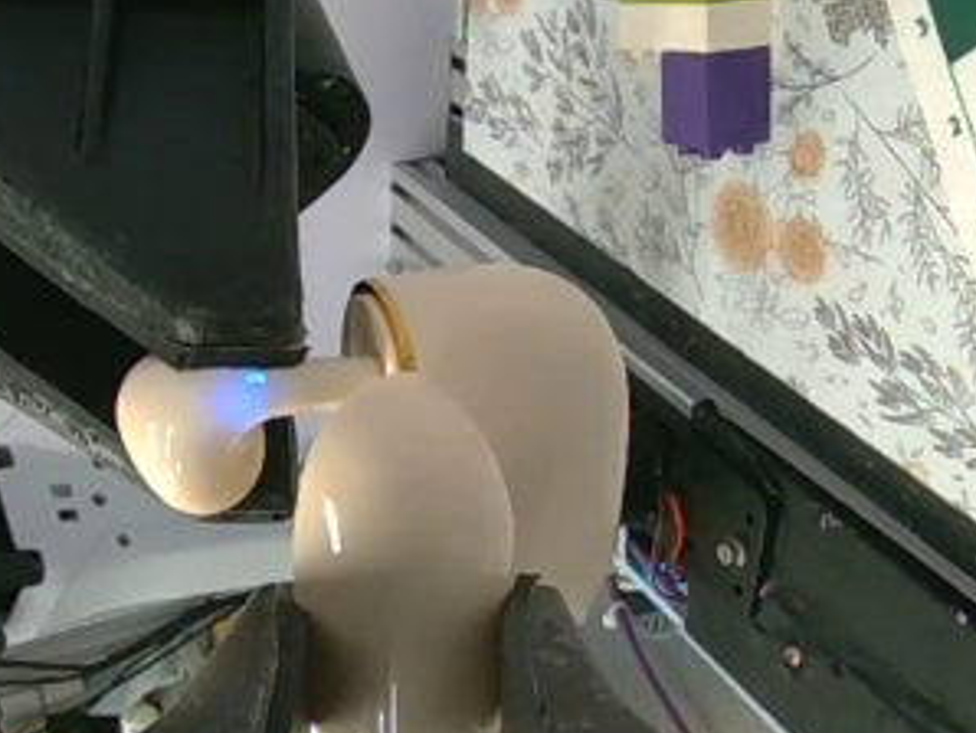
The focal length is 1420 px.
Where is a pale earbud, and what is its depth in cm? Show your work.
Pixel: (404, 521)
Endpoints: (296, 597), (506, 597)
Apparent size = 506 − 296 = 210 px
Actual size ≈ 2.0 cm
Distance from the camera = focal length × actual size ÷ apparent size = 1420 × 2.0 ÷ 210 = 13.5 cm
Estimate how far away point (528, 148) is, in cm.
77.6
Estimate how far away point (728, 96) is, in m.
0.574
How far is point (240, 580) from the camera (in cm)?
57.6
